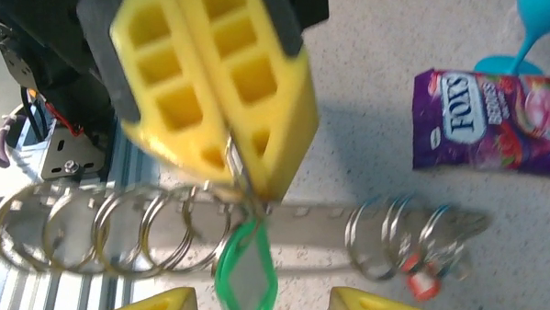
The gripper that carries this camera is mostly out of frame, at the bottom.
Question: Relative to my fingertips, how far to the side is the snack packet at (483, 121)? Round it.
Answer: Compared with the fingertips, the snack packet at (483, 121) sits off to the side by 21 centimeters right.

Question: What advance is still needed to bring the fingertips level with the snack packet at (483, 121)? Round it.
Answer: To be level with the snack packet at (483, 121), the gripper must still advance 26 centimeters.

